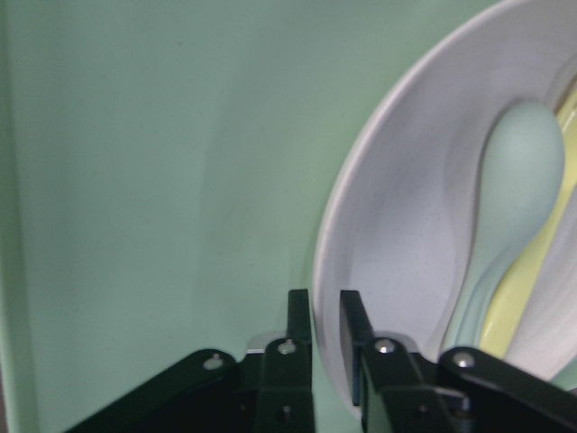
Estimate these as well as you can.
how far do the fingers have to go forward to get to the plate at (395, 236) That'd be 20 millimetres.
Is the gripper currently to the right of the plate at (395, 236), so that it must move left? No.
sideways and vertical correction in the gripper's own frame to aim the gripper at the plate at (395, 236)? The gripper should go 29 millimetres right and 26 millimetres up.
